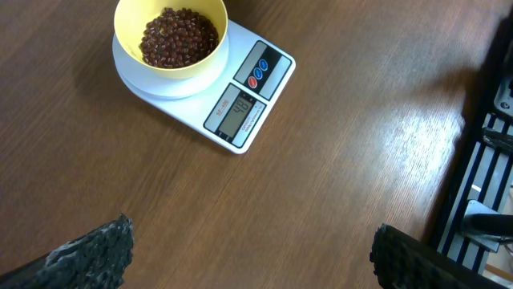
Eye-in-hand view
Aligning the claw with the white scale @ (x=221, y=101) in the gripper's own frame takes 1.7 inches to the left and 0.9 inches down.
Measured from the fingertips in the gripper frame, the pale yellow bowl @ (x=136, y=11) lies 5.4 inches to the left, 3.1 inches up and 10.3 inches forward.
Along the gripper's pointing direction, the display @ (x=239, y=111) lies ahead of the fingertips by 9.6 inches.
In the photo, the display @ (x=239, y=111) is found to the left of the gripper.
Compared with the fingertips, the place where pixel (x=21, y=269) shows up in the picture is lower.
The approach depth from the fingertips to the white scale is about 9.7 inches.
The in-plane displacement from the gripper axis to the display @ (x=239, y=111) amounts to 0.9 inches to the left and 1.4 inches down.
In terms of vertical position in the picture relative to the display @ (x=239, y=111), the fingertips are further down.
